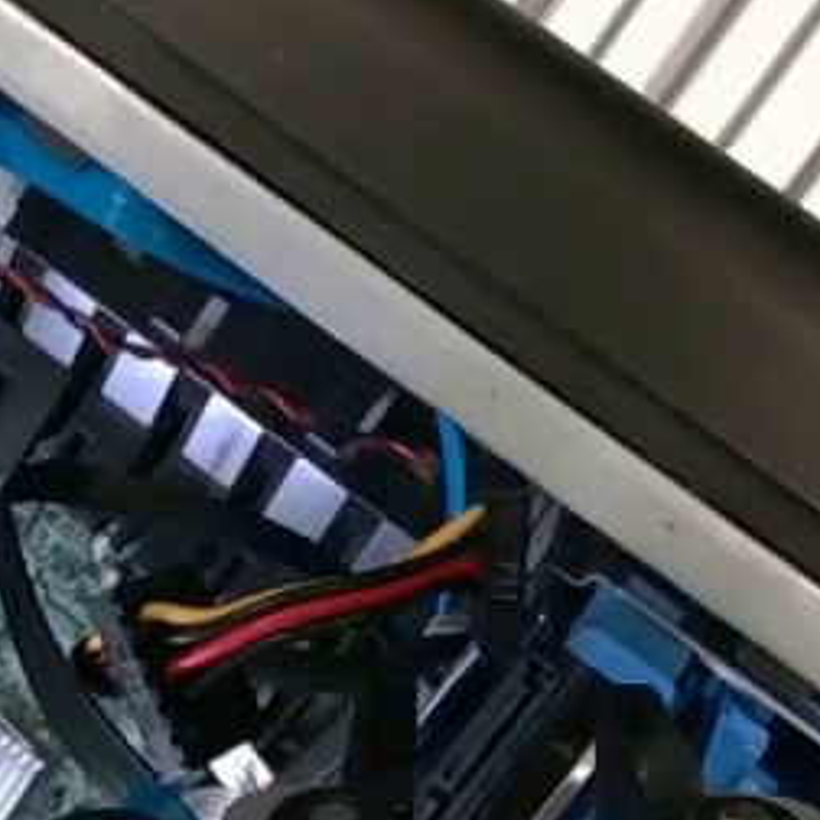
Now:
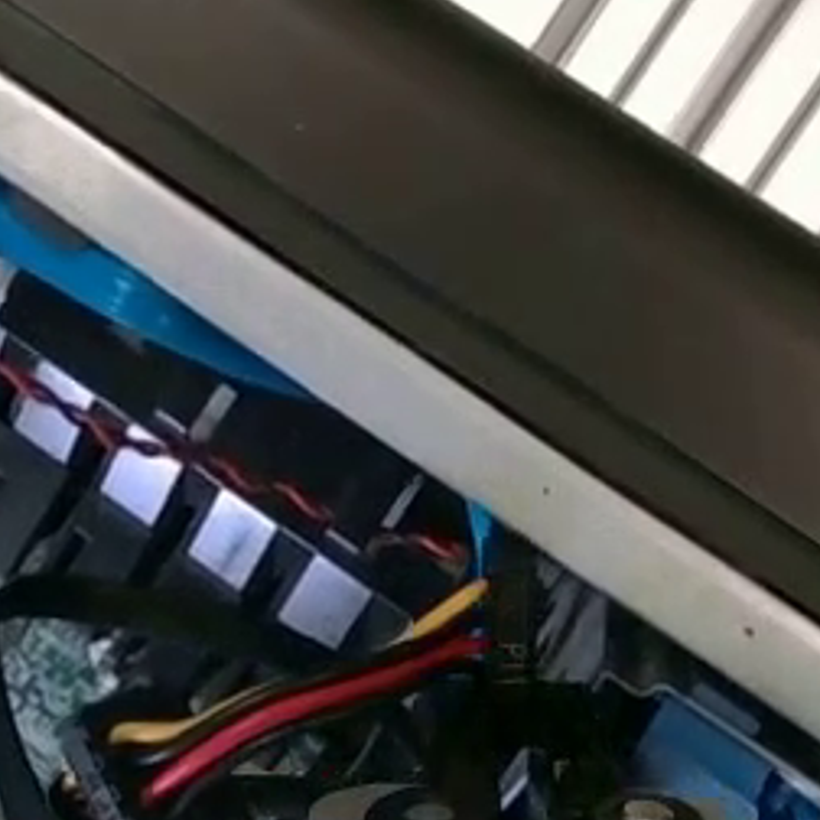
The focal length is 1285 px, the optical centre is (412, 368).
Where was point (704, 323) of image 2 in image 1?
[640, 248]
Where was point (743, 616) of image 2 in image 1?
[664, 512]
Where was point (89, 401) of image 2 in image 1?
[91, 308]
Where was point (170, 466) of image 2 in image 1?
[165, 370]
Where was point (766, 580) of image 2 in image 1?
[687, 481]
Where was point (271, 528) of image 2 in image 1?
[257, 431]
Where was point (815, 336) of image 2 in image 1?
[740, 263]
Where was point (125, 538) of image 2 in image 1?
[124, 437]
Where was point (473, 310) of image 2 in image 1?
[432, 231]
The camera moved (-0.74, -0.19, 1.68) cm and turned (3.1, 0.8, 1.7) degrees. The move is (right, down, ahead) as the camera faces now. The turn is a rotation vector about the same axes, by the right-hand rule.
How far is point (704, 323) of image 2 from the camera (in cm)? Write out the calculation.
Match in image 1: (640, 248)
Lens distortion: small
Without the rotation = (640, 248) rotated by (-3.1, -0.8, -1.7) degrees = (618, 312)
Shift in x = 618 - 704 = -86 px
Pixels from centre = 618 - 412 = 206 px
Depth = (focal length * move right - pixels from centre * move ahead) / shift = (1285 * (-0.74) - 206 * 1.68) / (-86) = (-950.9 - 346.08) / (-86) = -1296.98 / (-86) = 15.1 cm
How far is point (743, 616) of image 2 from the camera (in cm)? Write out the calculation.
Match in image 1: (664, 512)
Lens distortion: small
Without the rotation = (664, 512) rotated by (-3.1, -0.8, -1.7) degrees = (652, 575)
Shift in x = 652 - 743 = -91 px
Pixels from centre = 652 - 412 = 240 px
Depth = (focal length * move right - pixels from centre * move ahead) / shift = (1285 * (-0.74) - 240 * 1.68) / (-91) = (-950.9 - 403.2) / (-91) = -1354.1 / (-91) = 14.9 cm
